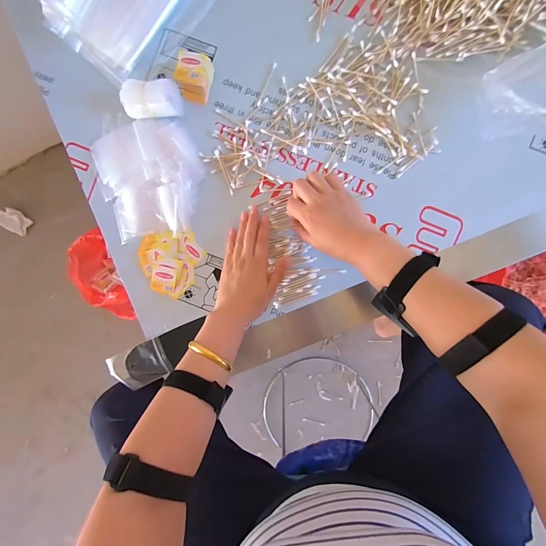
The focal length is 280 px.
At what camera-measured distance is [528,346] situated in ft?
0.767

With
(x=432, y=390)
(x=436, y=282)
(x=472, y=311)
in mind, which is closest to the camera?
(x=472, y=311)

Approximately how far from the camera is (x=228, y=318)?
386 millimetres

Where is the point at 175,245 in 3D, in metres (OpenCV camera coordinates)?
(-0.160, -0.045, 0.464)

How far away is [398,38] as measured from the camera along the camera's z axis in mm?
432

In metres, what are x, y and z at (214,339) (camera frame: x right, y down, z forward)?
(-0.076, 0.086, 0.369)

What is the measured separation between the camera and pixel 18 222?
960mm

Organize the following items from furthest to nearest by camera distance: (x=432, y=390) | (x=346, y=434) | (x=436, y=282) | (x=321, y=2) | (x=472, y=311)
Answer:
1. (x=346, y=434)
2. (x=321, y=2)
3. (x=432, y=390)
4. (x=436, y=282)
5. (x=472, y=311)

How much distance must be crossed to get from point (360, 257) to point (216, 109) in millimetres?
339

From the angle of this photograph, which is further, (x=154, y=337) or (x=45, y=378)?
(x=45, y=378)

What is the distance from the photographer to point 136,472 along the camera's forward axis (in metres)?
0.259

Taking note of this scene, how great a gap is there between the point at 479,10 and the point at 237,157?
1.325ft

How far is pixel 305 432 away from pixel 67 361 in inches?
32.40

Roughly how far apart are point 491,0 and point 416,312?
457 mm

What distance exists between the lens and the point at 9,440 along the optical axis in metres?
1.067

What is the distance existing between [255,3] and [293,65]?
12.3cm

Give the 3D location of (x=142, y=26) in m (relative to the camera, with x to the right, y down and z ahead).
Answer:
(-0.214, -0.404, 0.466)

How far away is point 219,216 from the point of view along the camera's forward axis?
466mm

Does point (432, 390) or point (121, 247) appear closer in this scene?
point (432, 390)

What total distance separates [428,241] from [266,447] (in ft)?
2.706

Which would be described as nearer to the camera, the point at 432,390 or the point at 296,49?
the point at 432,390

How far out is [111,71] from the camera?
0.474 meters

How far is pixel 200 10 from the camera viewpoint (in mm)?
465
